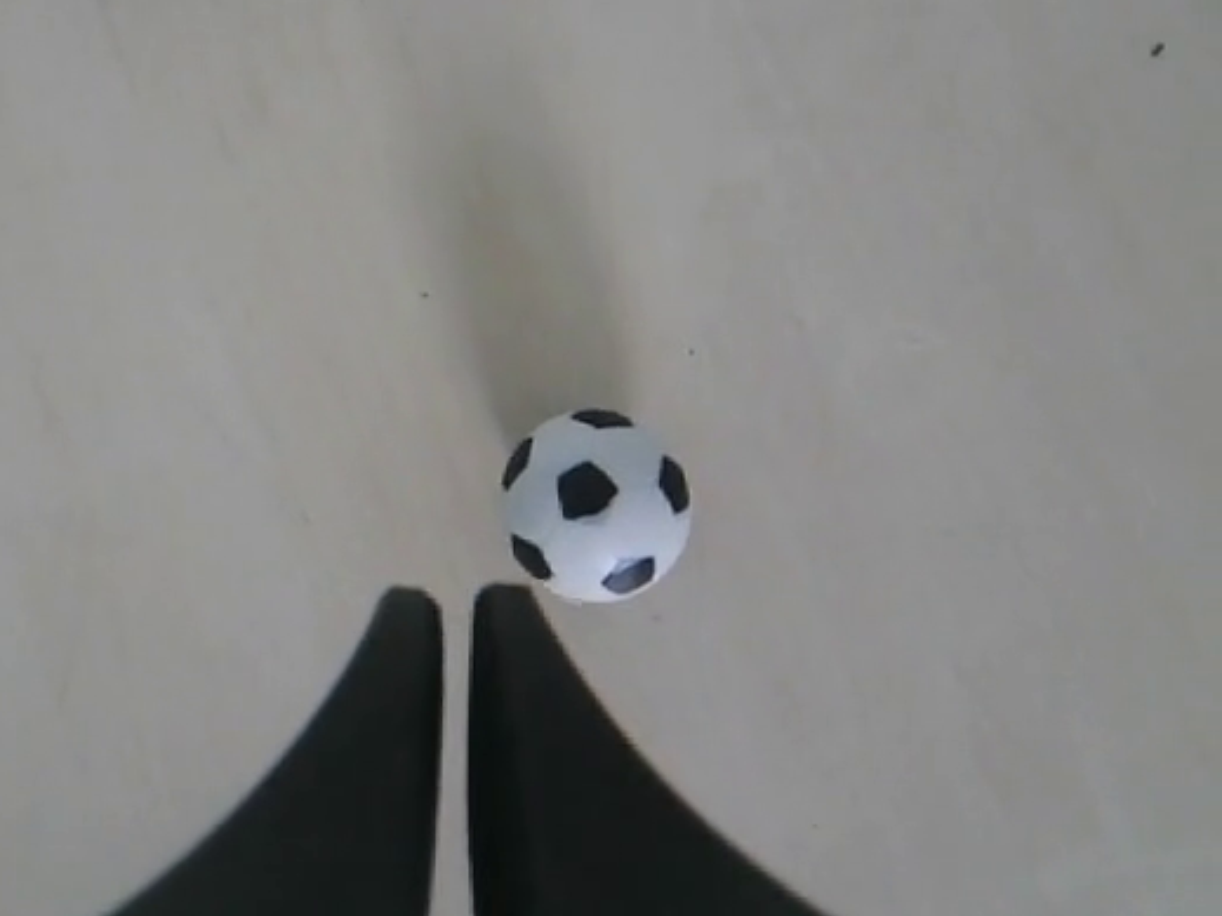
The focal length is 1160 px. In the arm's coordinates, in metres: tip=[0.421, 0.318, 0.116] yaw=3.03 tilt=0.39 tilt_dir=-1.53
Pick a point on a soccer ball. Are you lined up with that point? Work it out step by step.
Soccer ball: pixel (596, 493)
Where the gripper would land: (485, 539)
Error right in the image ≈ 0.020 m
Error up in the image ≈ 0.012 m
Image right, in the arm's axes = (cos(yaw), sin(yaw)) = (cos(3.03), sin(3.03)) = (-0.994, 0.111)
Image up, in the arm's axes = (-sin(yaw), cos(yaw)) = (-0.111, -0.994)
Move = error right × image right + error up × image up = 0.020 × (-0.994, 0.111) + 0.012 × (-0.111, -0.994) = (-0.021, -0.010) m
New position = tip + move = (0.421, 0.318) + (-0.021, -0.010) = (0.400, 0.308) m
Length of the move = √((-0.021)² + (-0.010)²) = 0.023 m
Lined up (within 0.02 m)? 0.023 ≥ 0.02, so no
